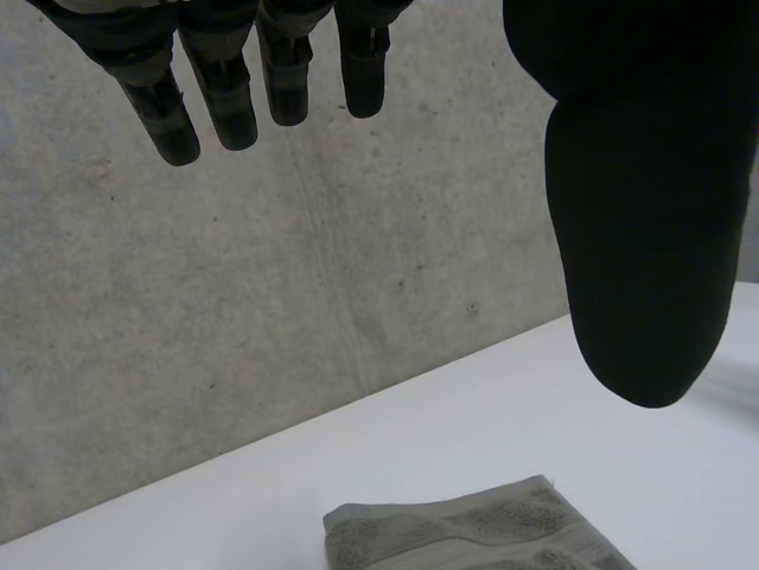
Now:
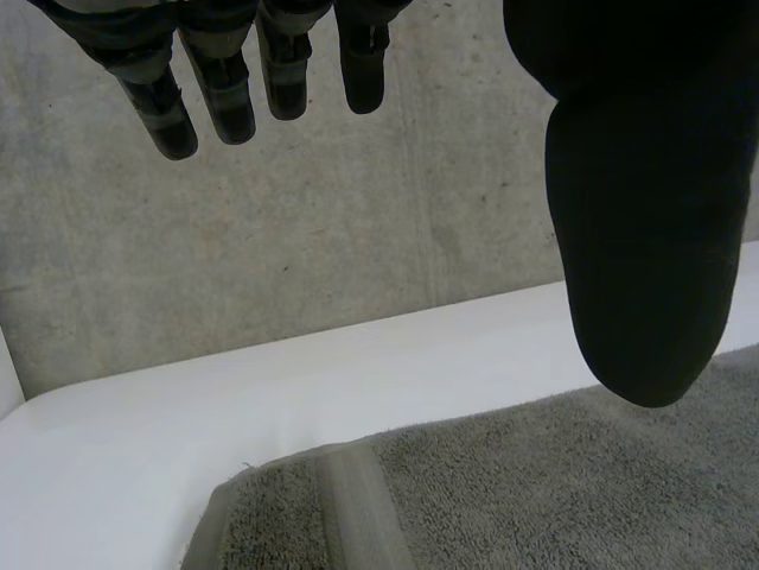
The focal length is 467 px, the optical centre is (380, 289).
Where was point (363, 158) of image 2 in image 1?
[276, 266]
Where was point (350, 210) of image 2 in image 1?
[270, 318]
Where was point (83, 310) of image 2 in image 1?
out of view
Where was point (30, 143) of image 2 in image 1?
out of view
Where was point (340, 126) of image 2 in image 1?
[249, 239]
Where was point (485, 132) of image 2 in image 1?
[395, 221]
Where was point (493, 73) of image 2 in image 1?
[395, 164]
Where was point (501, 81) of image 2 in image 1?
[403, 171]
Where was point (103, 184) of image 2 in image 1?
[1, 337]
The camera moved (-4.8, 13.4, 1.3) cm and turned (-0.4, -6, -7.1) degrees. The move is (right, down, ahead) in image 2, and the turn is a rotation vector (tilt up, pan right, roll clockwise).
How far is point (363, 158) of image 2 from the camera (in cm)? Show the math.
Match in image 1: (276, 266)
Lens distortion: small
Without the rotation = (276, 266) rotated by (0.4, 6, 7.1) degrees = (330, 254)
Parallax in y = 254 - 158 = 96 px
Pixels from centre = 254 - 289 = -35 px
Depth = (focal length * move down - pixels from centre * move ahead) / parallax = (467 * 13.4 - (-35) * 1.3) / 96 = (6257.8 - (-45.5)) / 96 = 6303.3 / 96 = 65.7 cm
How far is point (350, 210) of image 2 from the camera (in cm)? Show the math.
Match in image 1: (270, 318)
Lens distortion: small
Without the rotation = (270, 318) rotated by (0.4, 6, 7.1) degrees = (318, 304)
Parallax in y = 304 - 210 = 94 px
Pixels from centre = 304 - 289 = 15 px
Depth = (focal length * move down - pixels from centre * move ahead) / parallax = (467 * 13.4 - 15 * 1.3) / 94 = (6257.8 - 19.5) / 94 = 6238.3 / 94 = 66.4 cm
